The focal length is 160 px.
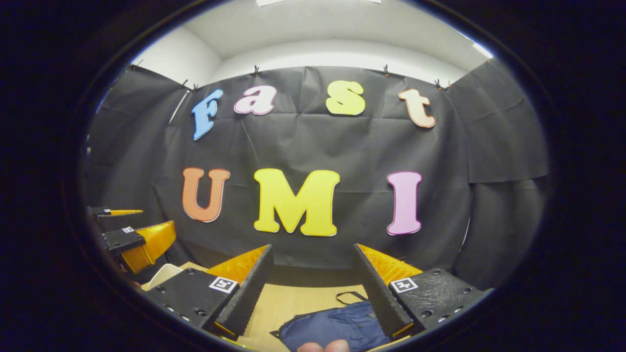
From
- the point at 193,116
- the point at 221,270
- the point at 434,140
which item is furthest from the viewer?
the point at 193,116

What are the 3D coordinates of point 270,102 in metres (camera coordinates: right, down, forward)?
(-0.192, -0.492, 0.665)

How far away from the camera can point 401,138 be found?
21.64 inches

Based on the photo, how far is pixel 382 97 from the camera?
55.8 centimetres

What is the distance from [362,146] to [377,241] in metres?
0.44

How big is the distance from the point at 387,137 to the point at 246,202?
2.217 ft

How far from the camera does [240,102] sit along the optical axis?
696mm

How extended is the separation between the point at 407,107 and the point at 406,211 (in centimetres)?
50.7

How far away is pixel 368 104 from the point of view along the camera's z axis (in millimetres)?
578

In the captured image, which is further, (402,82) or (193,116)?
(193,116)

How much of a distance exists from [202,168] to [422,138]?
1067 mm

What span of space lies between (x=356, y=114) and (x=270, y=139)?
1.271ft

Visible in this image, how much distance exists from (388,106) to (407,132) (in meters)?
0.15

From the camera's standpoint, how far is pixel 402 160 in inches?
22.00

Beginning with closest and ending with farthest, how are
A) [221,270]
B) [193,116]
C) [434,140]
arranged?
[221,270]
[434,140]
[193,116]

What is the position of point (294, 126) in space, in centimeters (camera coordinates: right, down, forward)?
(-6.5, -31.6, 64.3)

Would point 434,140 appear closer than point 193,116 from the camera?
Yes

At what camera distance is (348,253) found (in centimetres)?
59.0

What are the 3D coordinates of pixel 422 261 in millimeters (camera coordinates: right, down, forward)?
(537, 383, 555)

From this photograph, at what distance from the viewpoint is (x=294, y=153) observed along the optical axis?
64.3 centimetres

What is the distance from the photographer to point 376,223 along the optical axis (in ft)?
1.93

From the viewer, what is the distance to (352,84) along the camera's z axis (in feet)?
1.93
